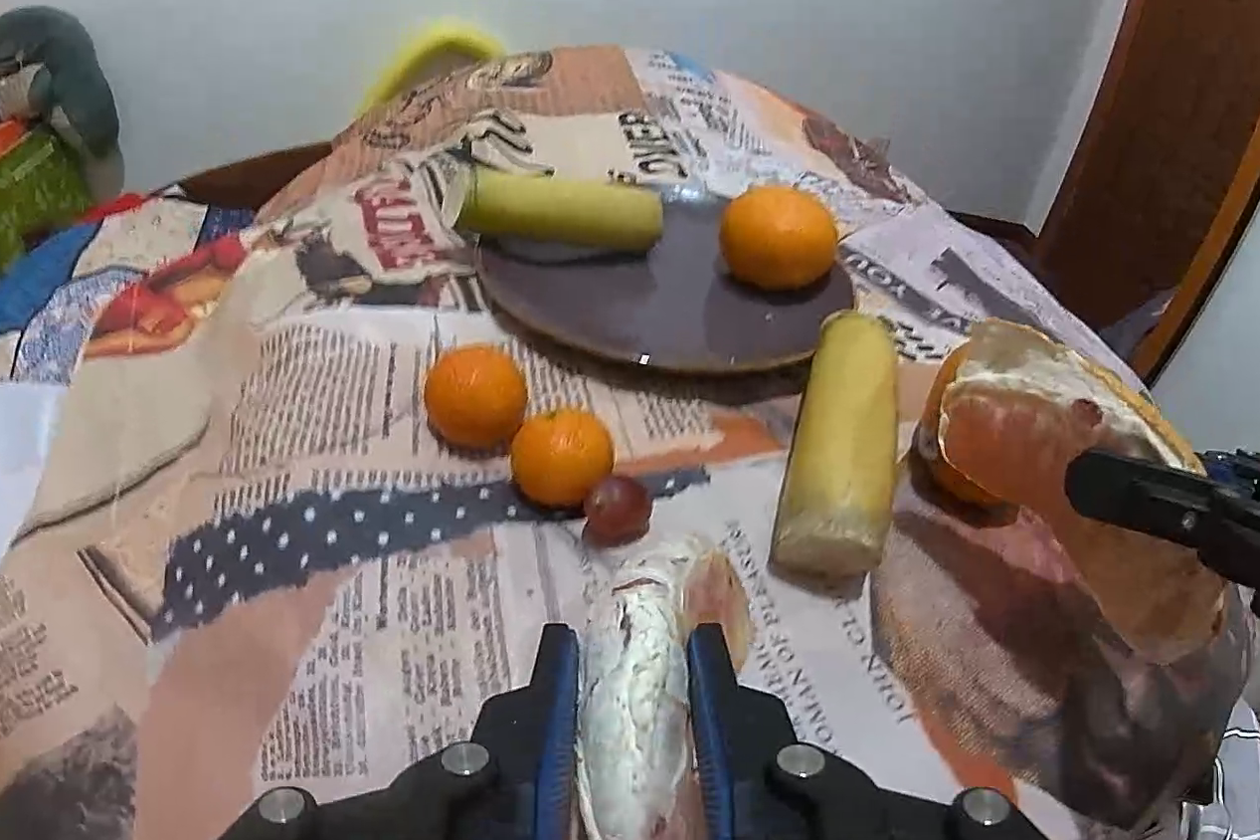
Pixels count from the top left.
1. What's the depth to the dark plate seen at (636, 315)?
27.3 cm
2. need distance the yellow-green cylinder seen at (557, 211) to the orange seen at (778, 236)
11.1 cm
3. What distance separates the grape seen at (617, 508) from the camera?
18.2 cm
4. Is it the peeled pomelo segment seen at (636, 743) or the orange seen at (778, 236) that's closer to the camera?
the peeled pomelo segment
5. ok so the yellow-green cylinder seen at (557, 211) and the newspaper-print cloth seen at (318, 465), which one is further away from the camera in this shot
the yellow-green cylinder
